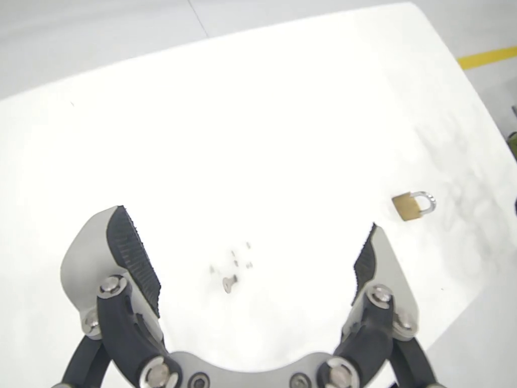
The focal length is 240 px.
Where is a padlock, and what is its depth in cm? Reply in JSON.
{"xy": [406, 205], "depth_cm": 37.9}
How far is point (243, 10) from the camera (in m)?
1.208
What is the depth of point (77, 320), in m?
0.256
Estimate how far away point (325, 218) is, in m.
0.361
